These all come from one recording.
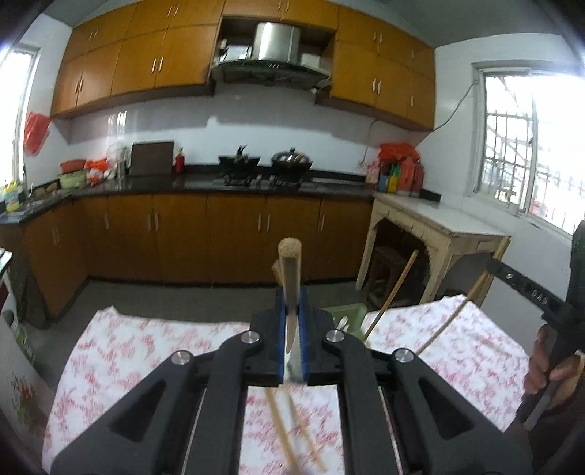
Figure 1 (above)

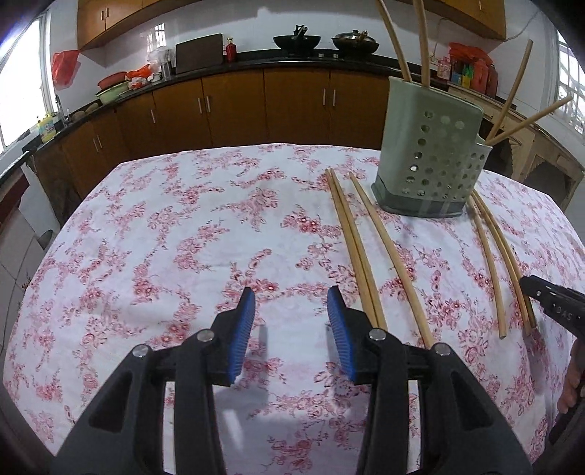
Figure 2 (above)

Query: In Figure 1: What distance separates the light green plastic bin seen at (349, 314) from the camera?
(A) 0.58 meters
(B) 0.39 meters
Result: B
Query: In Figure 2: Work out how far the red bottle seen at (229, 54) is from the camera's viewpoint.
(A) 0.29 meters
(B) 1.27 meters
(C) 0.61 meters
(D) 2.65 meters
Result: B
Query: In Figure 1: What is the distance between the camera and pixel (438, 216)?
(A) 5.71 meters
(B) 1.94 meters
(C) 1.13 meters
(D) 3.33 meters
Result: C
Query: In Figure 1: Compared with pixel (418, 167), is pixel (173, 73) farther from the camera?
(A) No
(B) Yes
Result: A
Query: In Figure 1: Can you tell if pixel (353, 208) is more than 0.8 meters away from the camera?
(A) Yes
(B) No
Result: A
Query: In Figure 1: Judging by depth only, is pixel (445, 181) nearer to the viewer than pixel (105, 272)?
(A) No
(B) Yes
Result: A
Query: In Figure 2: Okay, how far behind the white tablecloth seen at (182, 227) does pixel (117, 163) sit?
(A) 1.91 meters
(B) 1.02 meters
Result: B
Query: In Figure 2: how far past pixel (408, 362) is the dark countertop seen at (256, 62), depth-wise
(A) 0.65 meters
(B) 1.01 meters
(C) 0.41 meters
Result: B
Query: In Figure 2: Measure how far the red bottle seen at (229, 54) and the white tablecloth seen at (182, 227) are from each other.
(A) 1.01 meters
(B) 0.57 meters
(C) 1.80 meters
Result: C
